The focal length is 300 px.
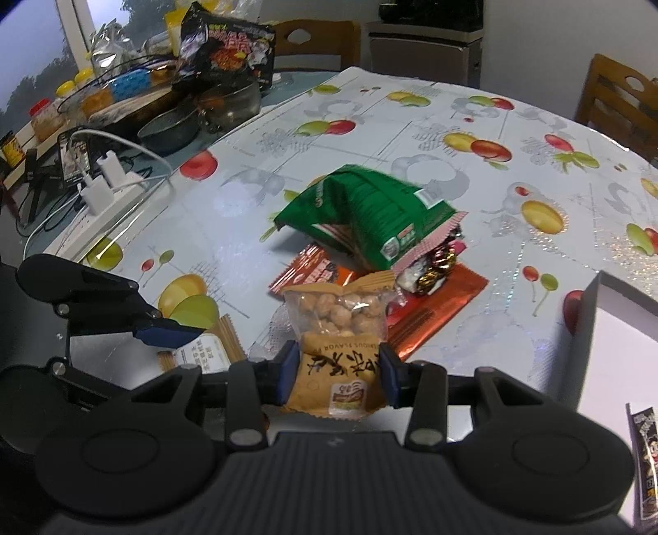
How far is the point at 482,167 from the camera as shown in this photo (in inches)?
13.47

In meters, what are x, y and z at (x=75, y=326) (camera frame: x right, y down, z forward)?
(-0.147, 0.030, 0.124)

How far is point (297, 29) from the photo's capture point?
662 millimetres

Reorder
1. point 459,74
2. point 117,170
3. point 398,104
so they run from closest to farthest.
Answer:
1. point 117,170
2. point 398,104
3. point 459,74

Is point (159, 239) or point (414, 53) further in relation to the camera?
point (414, 53)

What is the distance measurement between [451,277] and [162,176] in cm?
39.3

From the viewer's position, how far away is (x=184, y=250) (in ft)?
1.028

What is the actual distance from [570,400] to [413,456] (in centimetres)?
17.6

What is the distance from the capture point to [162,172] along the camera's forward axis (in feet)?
1.457

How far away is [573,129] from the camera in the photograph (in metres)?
0.405

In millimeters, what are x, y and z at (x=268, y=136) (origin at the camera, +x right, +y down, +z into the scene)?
(-108, -222, 453)

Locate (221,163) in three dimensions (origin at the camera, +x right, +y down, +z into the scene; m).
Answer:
(-0.169, -0.165, 0.412)

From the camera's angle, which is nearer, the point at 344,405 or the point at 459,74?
the point at 344,405

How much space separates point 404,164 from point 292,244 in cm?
18.0

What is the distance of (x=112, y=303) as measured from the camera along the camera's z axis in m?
0.155

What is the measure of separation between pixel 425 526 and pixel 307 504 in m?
0.019

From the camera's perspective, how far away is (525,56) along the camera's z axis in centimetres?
90.4

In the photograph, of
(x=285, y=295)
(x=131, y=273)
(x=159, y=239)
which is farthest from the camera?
(x=159, y=239)

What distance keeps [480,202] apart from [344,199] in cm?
17.2

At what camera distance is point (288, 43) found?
70.9cm

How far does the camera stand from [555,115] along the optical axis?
0.441m

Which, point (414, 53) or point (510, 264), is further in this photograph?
point (414, 53)

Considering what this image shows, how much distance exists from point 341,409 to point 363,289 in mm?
64
